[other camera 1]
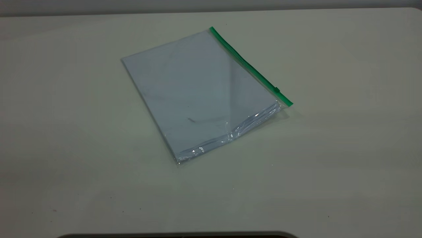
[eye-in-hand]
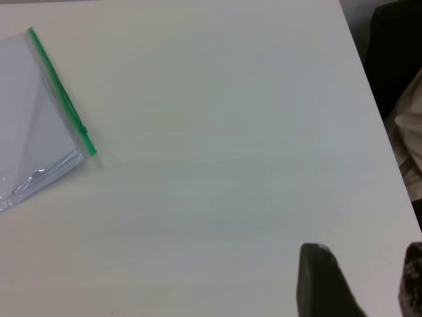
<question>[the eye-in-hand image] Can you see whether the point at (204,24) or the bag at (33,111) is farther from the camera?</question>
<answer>The point at (204,24).</answer>
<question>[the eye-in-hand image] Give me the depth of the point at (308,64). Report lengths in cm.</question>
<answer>Approx. 64.3 centimeters.</answer>
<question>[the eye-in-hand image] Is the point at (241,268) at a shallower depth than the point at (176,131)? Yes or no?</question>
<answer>Yes.</answer>
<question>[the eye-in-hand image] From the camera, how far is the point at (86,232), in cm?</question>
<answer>Approx. 49.9 centimeters.</answer>
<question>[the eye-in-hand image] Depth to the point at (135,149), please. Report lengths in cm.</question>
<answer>Approx. 56.1 centimeters.</answer>
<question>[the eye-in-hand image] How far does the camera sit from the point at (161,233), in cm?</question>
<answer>Approx. 49.6 centimeters.</answer>
